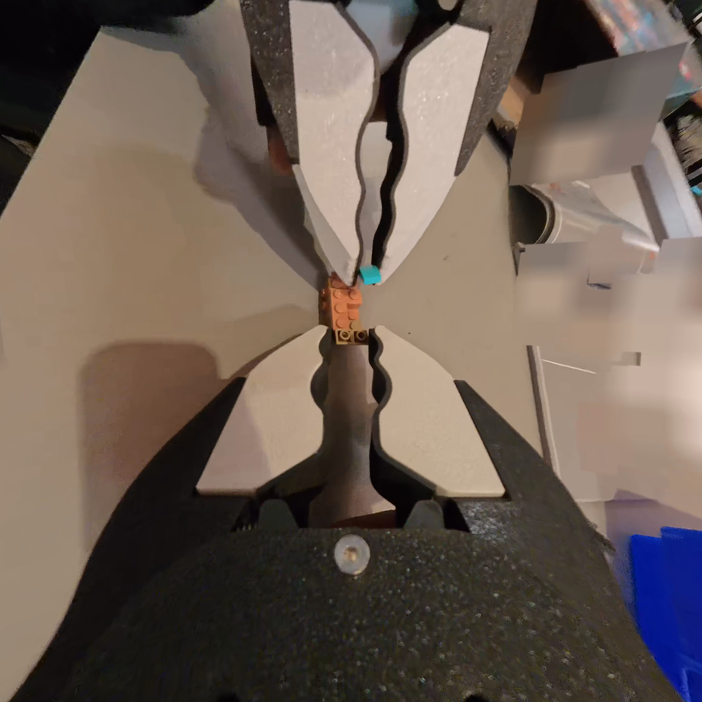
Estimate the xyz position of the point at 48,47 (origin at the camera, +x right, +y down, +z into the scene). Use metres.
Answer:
(-0.123, -0.123, 0.120)

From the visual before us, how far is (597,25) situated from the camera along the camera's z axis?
271 mm

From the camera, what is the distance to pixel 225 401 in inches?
3.35

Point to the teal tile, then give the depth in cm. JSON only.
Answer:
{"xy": [370, 275], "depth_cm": 13.1}

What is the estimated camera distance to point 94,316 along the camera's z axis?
0.121 m

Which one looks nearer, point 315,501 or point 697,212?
point 315,501

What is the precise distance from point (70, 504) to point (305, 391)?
0.308ft

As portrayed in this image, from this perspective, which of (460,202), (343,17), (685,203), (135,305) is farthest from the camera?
(685,203)

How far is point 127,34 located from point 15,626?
27.1 centimetres

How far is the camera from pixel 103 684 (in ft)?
0.121

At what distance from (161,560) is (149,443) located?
0.079 m

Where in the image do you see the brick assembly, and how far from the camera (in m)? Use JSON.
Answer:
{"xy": [343, 309], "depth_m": 0.147}

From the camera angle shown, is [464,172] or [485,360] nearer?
[485,360]

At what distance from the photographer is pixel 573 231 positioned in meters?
0.228

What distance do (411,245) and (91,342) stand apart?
0.462ft

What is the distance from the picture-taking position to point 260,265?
15.6 centimetres

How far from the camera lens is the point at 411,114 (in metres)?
0.105

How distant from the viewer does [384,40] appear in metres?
0.109

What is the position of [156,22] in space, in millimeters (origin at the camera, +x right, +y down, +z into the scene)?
(-115, -194, 174)
